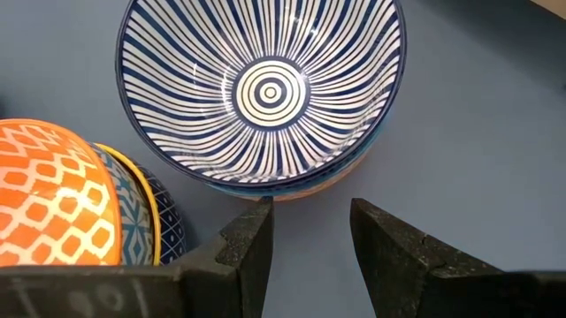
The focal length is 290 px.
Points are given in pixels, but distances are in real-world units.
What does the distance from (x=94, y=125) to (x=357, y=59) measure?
20.6cm

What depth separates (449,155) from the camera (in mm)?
170

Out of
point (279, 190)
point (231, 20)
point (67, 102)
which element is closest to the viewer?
point (279, 190)

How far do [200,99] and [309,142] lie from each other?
0.06 metres

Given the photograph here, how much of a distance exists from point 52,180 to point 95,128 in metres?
0.08

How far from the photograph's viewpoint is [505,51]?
0.19m

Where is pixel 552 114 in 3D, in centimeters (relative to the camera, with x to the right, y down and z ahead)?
(15.7, -2.7, 16.8)

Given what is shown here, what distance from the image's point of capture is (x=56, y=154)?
0.470ft

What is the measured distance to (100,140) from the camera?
0.22 m

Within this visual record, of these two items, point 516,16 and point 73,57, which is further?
point 73,57

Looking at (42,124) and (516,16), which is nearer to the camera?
(42,124)

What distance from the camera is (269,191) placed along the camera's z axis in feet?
0.38

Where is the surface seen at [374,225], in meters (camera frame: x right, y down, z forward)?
(0.025, 0.018, 0.081)

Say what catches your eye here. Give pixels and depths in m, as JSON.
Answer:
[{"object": "orange bowl", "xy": [53, 194], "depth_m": 0.158}, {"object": "striped bowl", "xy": [261, 88], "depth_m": 0.166}]

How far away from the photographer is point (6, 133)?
0.422 ft

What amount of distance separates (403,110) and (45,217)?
221 mm

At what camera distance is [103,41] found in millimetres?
258

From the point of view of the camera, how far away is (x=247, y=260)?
6.5cm
